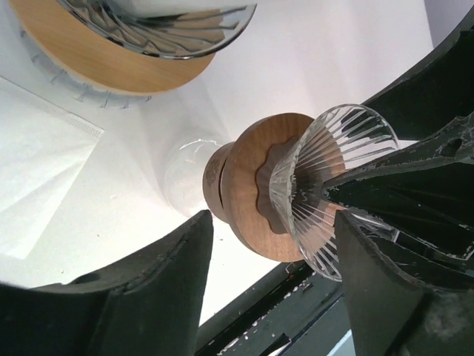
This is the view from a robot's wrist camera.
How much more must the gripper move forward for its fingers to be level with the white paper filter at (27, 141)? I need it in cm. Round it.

10 cm

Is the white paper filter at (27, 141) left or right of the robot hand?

left

